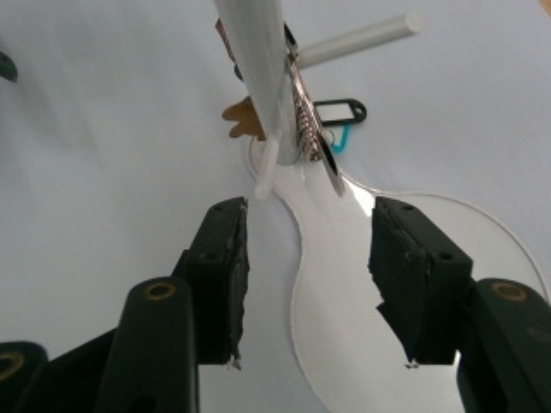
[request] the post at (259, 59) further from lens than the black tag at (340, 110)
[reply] No
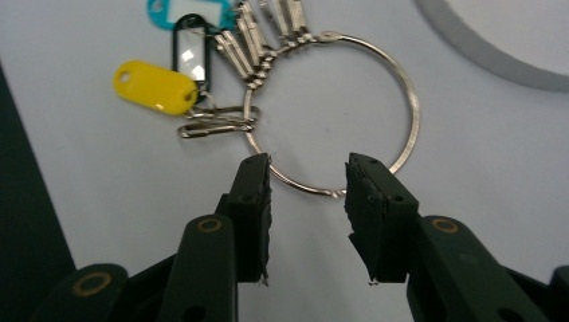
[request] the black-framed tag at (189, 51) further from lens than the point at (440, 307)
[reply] Yes
